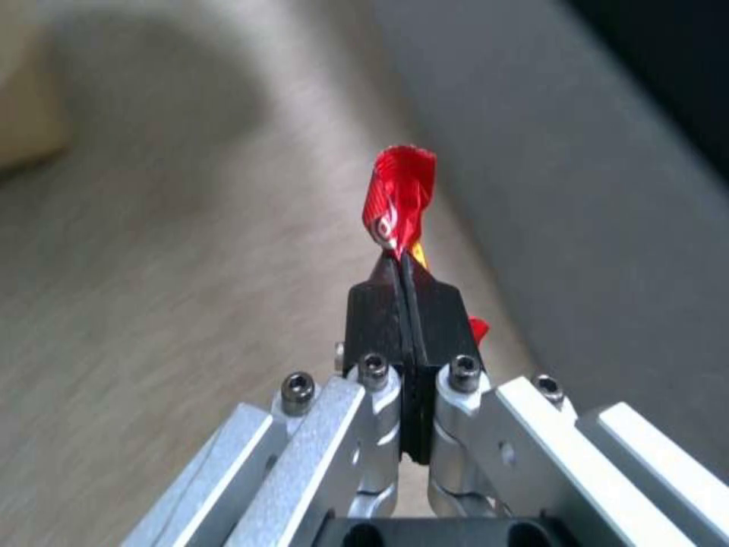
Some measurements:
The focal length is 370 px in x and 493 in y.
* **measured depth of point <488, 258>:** 0.304 meters
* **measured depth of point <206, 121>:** 0.229 meters
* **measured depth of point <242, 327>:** 0.193 meters
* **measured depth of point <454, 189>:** 0.315 meters
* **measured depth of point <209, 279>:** 0.195 meters
